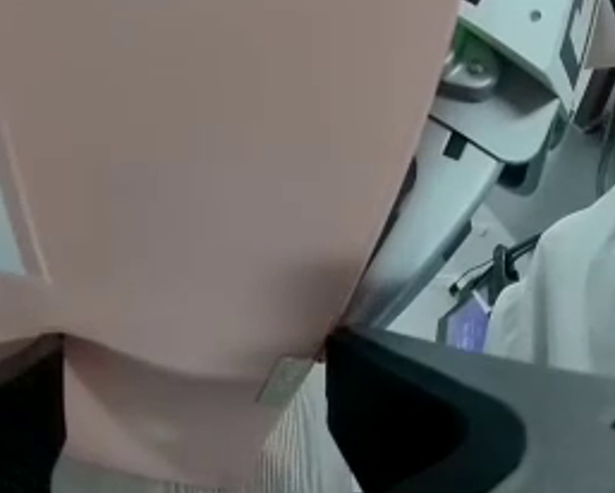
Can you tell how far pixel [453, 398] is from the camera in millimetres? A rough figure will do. 60
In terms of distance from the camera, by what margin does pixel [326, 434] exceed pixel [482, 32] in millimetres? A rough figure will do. 185
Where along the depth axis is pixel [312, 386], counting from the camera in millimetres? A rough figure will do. 300
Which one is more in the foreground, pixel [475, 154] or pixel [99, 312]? pixel [99, 312]
